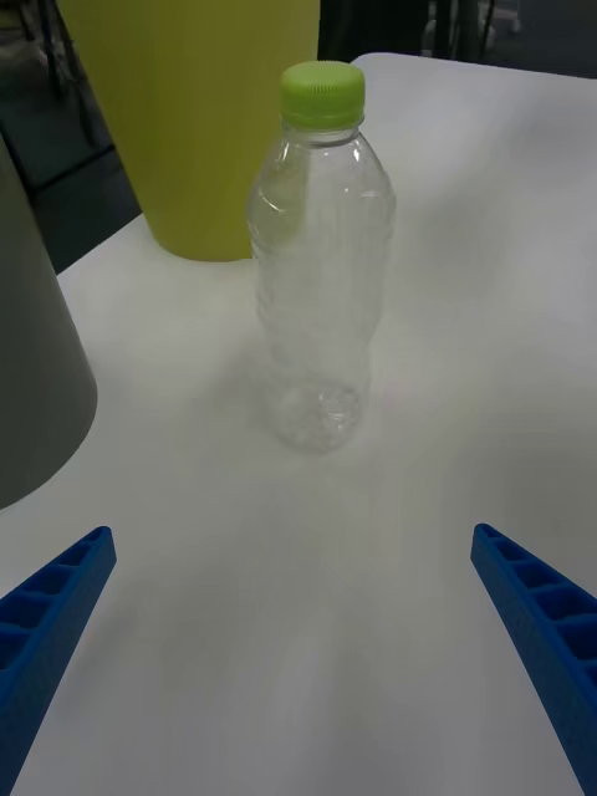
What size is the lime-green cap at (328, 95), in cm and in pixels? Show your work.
Actual size ≈ 2.9 cm
Opposite edges: (281, 95), (363, 95)
Size in pixels = 363 − 281 = 82 px
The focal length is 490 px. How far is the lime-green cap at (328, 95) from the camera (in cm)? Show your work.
Depth = focal length × actual size / size in pixels = 490 × 2.9 / 82 = 17.3 cm
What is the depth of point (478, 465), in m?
0.302
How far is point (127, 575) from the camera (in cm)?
26.7
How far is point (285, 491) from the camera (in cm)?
29.6
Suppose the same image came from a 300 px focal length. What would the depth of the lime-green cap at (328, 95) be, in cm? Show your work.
Depth = focal length × actual size / size in pixels = 300 × 2.9 / 82 = 10.6 cm
